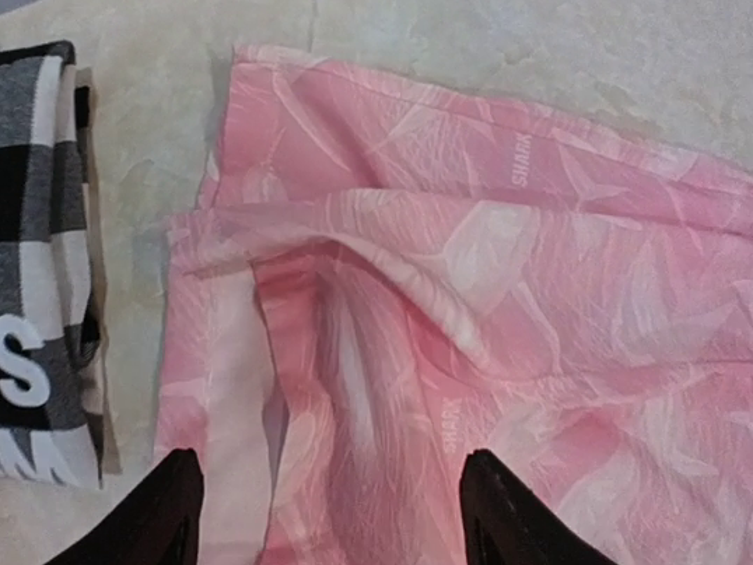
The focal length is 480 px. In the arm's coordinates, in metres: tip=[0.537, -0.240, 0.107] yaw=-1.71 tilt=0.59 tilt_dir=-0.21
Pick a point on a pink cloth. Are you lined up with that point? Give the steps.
Pink cloth: at (328, 238)
Going straight down, the gripper lands at: (319, 392)
Gap right in the picture ≈ 0.003 m
Gap up in the picture ≈ 0.064 m
Picture right, in the arm's axes = (cos(yaw), sin(yaw)) = (cos(-1.71), sin(-1.71)) = (-0.139, -0.990)
Picture up, in the arm's axes = (-sin(yaw), cos(yaw)) = (0.990, -0.139)
Move = gap right × picture right + gap up × picture up = 0.003 × (-0.139, -0.990) + 0.064 × (0.990, -0.139) = (0.063, -0.012) m
Goal = tip + move = (0.537, -0.240) + (0.063, -0.012) = (0.600, -0.252) m
Distance to move = √(0.063² + (-0.012)²) = 0.064 m
Lined up (within 0.02 m)? 0.064 ≥ 0.02, so no
